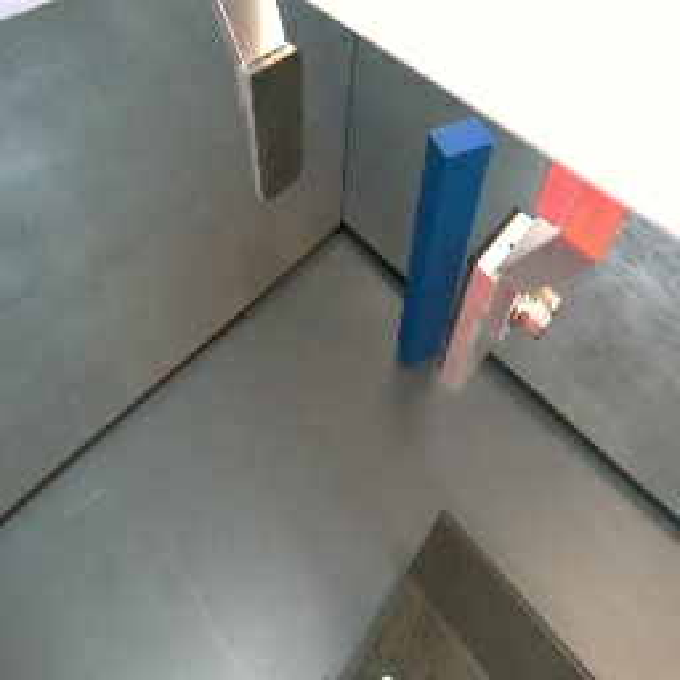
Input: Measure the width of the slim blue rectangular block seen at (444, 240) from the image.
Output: 3.6 centimeters
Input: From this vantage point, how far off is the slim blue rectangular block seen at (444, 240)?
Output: 26.4 centimeters
